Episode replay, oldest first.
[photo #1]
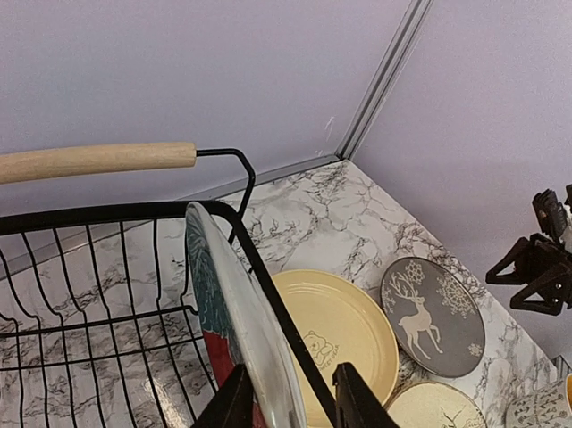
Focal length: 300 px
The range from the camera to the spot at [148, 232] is 36.8 cm.
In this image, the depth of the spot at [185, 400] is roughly 24.7 cm.
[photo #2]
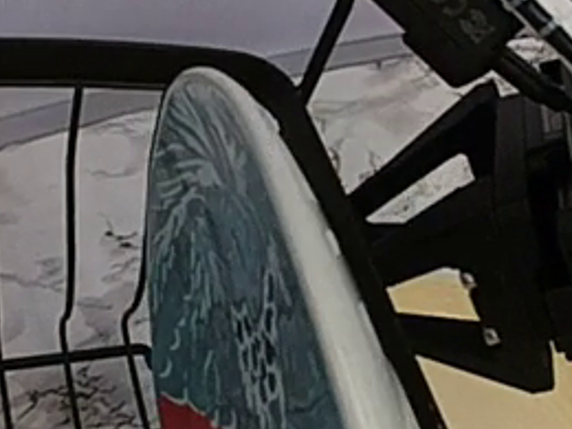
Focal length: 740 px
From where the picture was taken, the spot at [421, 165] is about 25.0 cm away.
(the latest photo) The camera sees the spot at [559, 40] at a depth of 16.6 cm.
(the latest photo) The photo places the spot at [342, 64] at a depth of 49.4 cm.
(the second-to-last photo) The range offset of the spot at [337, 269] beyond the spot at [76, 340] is 19.1 cm.
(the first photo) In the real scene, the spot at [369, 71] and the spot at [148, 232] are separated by 50.6 cm, point to point.
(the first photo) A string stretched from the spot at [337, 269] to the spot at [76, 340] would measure 35.2 cm.
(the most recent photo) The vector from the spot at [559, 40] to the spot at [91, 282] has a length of 24.2 cm.
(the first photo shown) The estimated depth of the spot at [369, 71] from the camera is 55.0 cm.
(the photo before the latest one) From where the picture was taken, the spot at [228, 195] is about 47.2 cm away.
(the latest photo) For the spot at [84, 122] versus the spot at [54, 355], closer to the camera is the spot at [54, 355].
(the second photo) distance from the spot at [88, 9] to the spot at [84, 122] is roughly 6.0 cm
